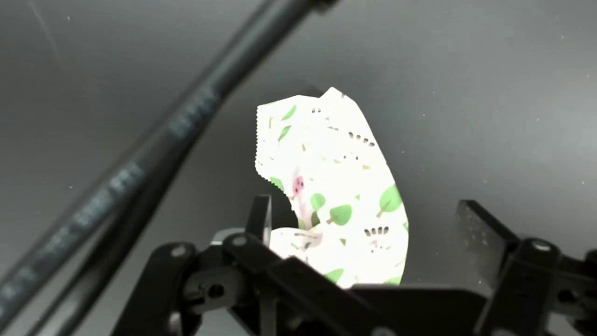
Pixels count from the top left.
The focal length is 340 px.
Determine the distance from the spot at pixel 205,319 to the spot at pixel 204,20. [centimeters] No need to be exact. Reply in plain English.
Around 26 centimeters.
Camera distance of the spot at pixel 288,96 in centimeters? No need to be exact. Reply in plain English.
Depth: 26 centimeters.
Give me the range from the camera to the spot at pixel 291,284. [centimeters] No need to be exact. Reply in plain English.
About 9 centimeters.
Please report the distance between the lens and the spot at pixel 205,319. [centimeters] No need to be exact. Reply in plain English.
The spot at pixel 205,319 sits about 32 centimeters away.
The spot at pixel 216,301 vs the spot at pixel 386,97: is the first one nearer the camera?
Yes.
